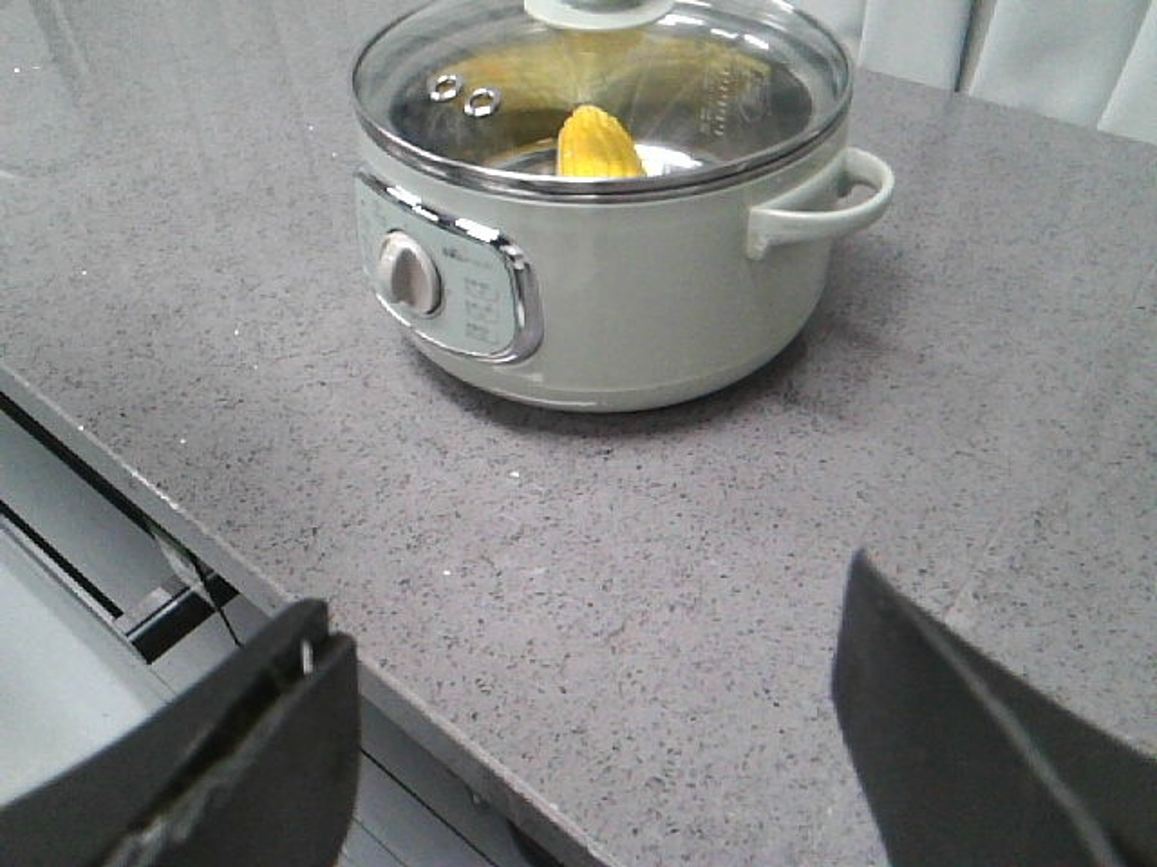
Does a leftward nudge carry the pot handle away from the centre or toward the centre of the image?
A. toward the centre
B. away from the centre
A. toward the centre
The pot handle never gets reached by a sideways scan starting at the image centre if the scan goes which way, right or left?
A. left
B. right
A. left
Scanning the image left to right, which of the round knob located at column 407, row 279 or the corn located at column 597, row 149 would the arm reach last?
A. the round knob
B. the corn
B. the corn
